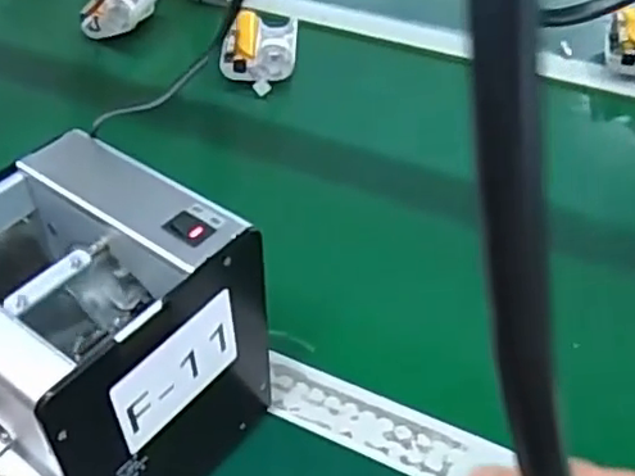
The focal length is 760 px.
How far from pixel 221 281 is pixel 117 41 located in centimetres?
51.7

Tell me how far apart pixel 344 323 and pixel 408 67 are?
25.4cm

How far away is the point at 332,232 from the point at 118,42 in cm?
29.1

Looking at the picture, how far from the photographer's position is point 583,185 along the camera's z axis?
2.510ft

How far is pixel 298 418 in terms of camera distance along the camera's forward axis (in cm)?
43.4

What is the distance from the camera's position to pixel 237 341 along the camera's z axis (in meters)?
0.368

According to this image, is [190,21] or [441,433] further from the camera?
[190,21]

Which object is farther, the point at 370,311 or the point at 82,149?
the point at 370,311

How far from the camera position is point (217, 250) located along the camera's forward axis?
325mm

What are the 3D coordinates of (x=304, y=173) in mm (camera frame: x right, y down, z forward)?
(-13, -61, 736)

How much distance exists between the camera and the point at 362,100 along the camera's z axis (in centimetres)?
73.1

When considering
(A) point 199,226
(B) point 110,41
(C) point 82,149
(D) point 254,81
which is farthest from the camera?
(B) point 110,41

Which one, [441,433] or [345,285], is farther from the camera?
[345,285]

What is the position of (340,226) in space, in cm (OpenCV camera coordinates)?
(2.1, -1.1, 74.3)

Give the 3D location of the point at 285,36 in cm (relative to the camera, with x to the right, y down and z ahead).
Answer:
(-3.0, -18.3, 70.5)

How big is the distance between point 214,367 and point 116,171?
0.108 metres

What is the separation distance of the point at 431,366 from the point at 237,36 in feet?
1.158

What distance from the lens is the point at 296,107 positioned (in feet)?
2.351

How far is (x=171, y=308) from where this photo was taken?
1.018 ft

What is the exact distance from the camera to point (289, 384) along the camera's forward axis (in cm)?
45.3

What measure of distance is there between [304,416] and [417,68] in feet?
1.381

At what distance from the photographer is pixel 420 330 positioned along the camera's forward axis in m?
0.727

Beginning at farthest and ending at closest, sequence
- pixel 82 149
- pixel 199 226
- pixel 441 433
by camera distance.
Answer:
pixel 441 433
pixel 82 149
pixel 199 226
